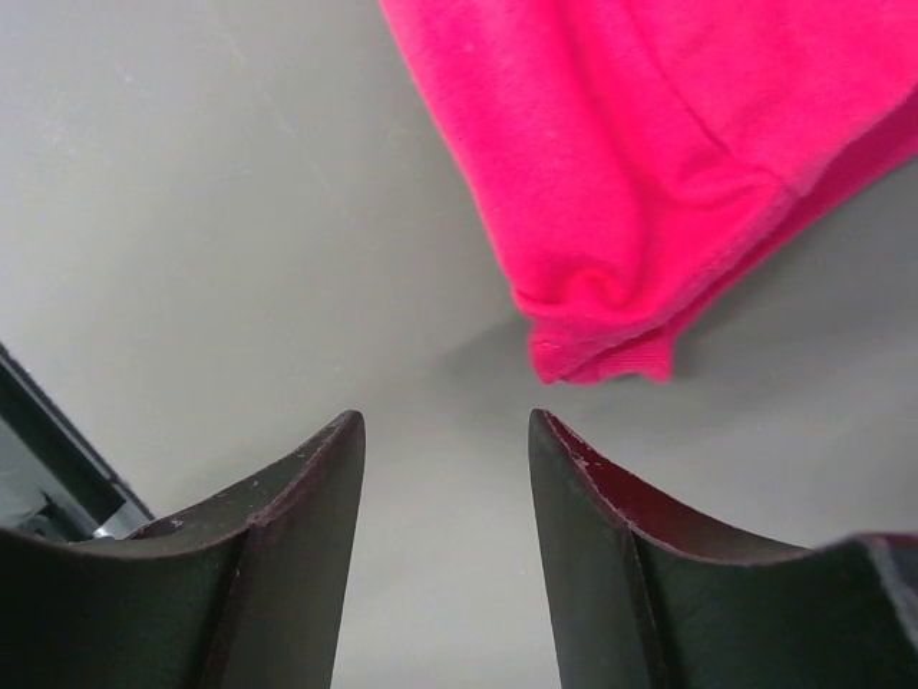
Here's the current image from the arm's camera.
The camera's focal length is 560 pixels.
Q: Tell me the gap between the fingertips and the cloth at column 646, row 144.
A: 3.3 inches.
